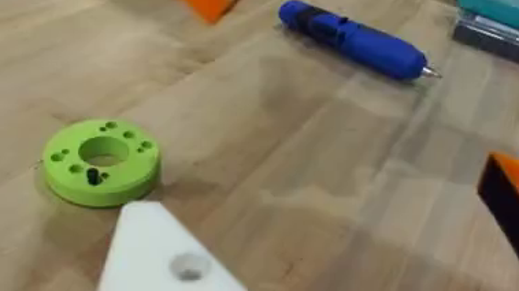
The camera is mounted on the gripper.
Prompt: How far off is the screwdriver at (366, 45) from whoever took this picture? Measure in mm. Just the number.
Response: 618

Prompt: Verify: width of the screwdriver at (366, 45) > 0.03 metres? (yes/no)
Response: yes

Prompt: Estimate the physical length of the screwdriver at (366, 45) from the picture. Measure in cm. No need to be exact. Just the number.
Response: 23

